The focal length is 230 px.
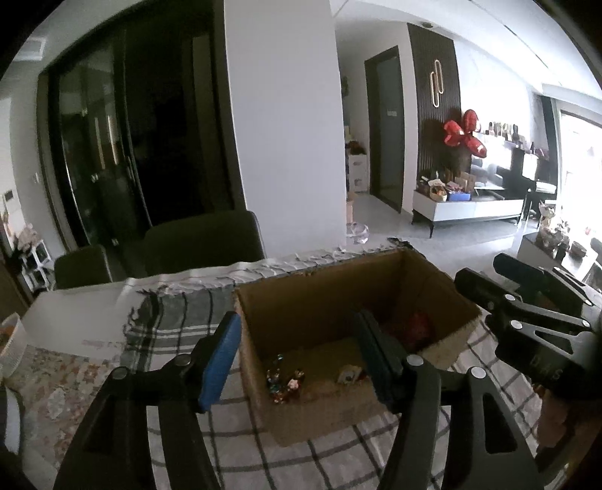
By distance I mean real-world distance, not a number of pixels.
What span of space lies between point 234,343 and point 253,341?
0.204m

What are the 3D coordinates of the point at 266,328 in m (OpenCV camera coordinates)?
(-0.041, 0.093, 0.288)

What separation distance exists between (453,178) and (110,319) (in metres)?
2.890

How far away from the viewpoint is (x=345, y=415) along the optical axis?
0.184 meters

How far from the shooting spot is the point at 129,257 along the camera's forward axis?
141.9 centimetres

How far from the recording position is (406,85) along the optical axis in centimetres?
177.7

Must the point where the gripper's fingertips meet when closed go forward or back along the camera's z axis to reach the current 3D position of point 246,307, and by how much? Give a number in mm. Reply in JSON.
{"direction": "forward", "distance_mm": 131}

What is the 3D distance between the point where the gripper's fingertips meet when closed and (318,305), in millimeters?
166

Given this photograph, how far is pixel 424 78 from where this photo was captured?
156.1 centimetres

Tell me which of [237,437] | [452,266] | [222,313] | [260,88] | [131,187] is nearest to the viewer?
[237,437]

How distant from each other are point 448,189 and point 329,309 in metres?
2.248

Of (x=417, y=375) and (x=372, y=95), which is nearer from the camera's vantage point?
(x=417, y=375)

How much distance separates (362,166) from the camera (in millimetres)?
3217

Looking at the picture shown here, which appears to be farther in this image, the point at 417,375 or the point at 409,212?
the point at 409,212

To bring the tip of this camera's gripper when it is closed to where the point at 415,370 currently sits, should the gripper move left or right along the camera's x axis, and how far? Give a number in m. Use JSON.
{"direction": "right", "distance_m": 0.042}

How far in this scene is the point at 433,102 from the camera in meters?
1.665

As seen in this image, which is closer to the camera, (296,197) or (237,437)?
(237,437)

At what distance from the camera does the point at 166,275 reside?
556mm

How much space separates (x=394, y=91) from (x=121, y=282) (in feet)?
10.230

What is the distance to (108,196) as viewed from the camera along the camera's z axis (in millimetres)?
1168

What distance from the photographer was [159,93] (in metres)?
0.965

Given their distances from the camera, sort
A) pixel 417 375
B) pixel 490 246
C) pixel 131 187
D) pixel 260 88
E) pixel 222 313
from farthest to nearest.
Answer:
pixel 490 246 > pixel 131 187 > pixel 260 88 > pixel 222 313 > pixel 417 375

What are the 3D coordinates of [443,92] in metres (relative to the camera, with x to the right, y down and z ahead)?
(1.527, -1.720, 1.618)

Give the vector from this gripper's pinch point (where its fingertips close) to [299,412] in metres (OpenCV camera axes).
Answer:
(0.001, 0.079, 0.012)

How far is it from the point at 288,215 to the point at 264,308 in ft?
3.703

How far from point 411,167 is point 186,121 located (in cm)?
220.3

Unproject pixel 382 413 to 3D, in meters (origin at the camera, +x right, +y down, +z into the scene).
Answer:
(0.108, 0.202, 0.235)
